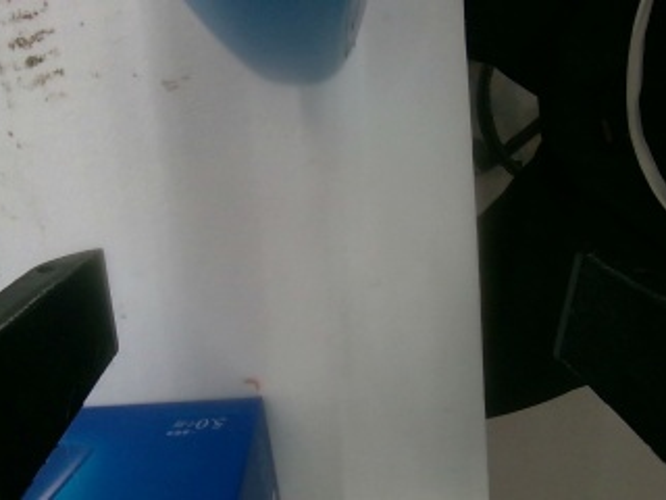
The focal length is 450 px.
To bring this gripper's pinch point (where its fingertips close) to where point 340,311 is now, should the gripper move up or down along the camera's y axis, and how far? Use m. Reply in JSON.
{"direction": "down", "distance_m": 0.031}

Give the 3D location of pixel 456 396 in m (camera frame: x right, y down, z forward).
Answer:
(0.077, 0.093, 0.293)

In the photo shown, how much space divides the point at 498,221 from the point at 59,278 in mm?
429

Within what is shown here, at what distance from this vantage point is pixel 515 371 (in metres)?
0.429

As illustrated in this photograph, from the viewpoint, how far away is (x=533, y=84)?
1.413ft

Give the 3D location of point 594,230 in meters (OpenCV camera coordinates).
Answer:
(0.220, -0.017, 0.404)

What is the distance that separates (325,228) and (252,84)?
0.298 feet

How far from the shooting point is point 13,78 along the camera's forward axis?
241 mm

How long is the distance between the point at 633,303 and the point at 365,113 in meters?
0.194

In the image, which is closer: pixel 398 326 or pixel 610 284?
pixel 610 284

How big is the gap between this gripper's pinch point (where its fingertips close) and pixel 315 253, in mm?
157

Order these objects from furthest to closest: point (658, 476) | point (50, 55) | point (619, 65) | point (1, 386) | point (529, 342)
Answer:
point (658, 476) → point (529, 342) → point (619, 65) → point (50, 55) → point (1, 386)

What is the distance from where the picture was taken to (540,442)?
3.460ft

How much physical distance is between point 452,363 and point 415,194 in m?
0.108

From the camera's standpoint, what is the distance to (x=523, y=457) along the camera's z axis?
106.3cm

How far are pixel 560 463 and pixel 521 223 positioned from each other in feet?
2.908

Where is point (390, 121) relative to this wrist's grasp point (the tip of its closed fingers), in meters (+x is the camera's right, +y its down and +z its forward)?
(0.032, -0.077, 0.140)

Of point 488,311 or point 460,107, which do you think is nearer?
point 460,107

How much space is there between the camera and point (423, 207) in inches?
10.42

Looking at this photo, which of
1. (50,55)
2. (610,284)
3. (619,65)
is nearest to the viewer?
(610,284)

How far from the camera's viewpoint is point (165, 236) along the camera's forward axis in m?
0.265

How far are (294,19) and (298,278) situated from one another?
0.144m

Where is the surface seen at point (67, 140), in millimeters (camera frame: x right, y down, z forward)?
(-156, -65, 250)

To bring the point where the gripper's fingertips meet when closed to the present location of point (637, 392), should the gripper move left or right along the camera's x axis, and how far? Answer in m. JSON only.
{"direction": "right", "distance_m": 0.052}

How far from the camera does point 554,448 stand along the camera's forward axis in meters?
1.062

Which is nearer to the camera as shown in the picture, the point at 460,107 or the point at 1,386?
the point at 1,386

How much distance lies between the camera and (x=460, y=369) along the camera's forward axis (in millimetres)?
289
